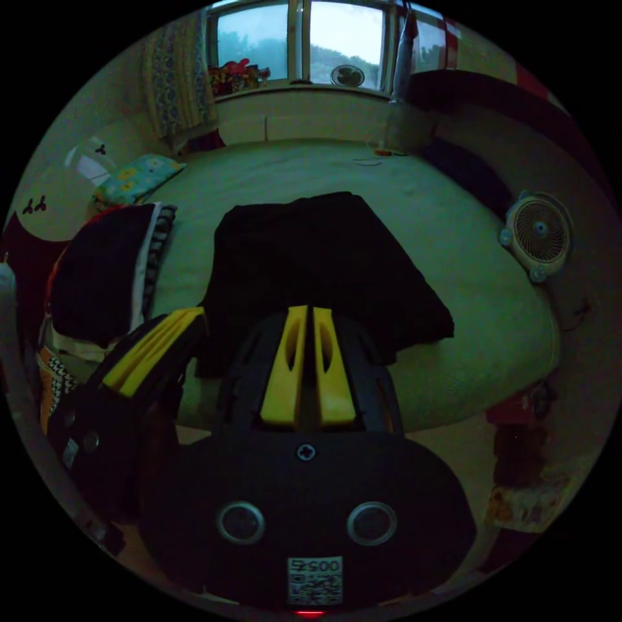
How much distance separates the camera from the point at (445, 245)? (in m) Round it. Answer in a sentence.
The camera sees the point at (445, 245) at a depth of 0.45 meters.

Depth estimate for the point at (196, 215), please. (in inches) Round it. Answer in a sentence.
The camera is separated from the point at (196, 215) by 20 inches.

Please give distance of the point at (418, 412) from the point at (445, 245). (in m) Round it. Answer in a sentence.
The point at (445, 245) lies at a distance from the point at (418, 412) of about 0.49 meters.

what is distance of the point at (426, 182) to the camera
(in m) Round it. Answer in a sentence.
From the viewpoint of this photo, the point at (426, 182) is 0.72 meters away.

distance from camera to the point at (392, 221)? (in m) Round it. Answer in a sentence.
Seen from the camera, the point at (392, 221) lies at a depth of 0.49 meters.

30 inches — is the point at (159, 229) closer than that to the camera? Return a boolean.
True

